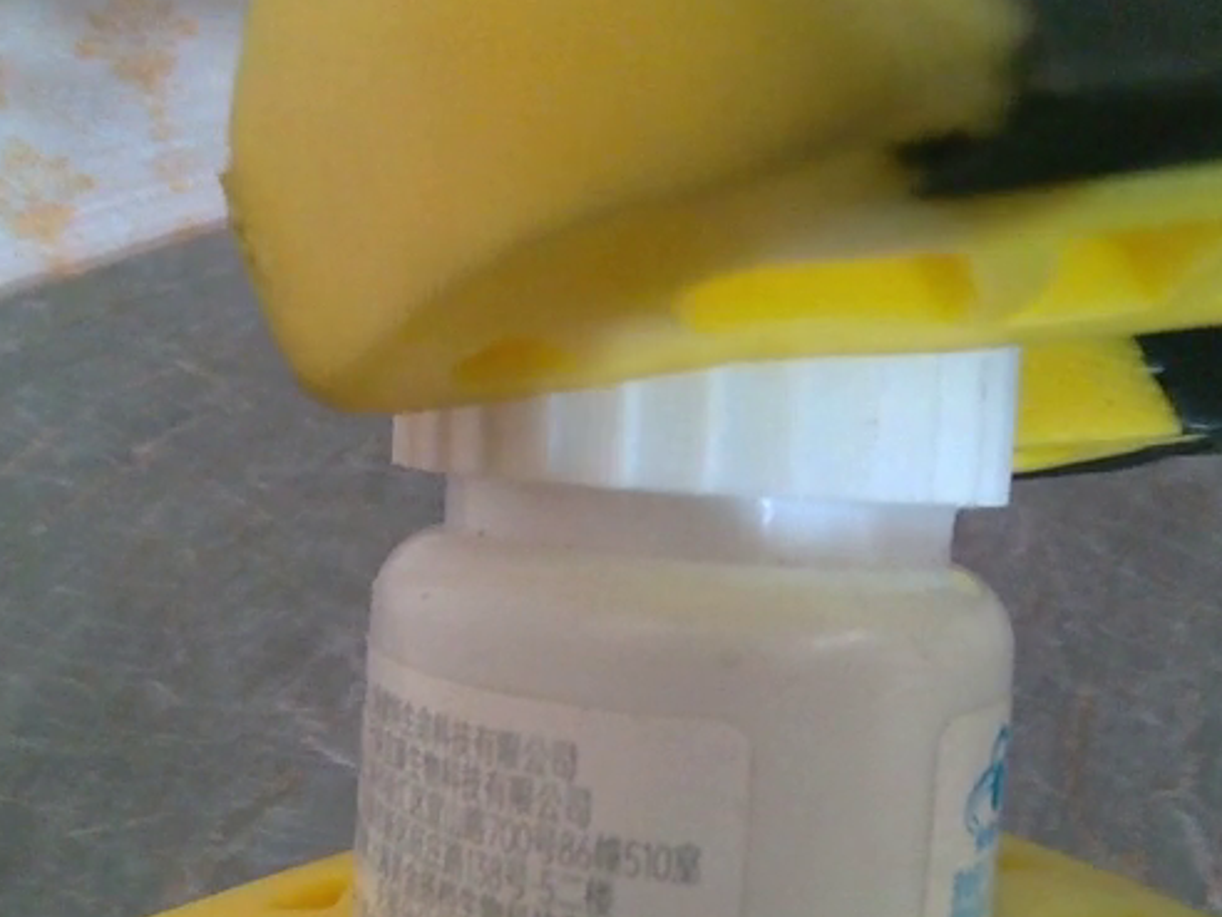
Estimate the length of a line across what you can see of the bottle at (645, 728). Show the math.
Physical size ≈ 4.0 cm
Opposite edges: (363, 728), (1009, 728)
Apparent size = 1009 - 363 = 646 px
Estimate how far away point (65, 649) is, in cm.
33.1
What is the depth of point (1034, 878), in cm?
7.2
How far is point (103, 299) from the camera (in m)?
0.486
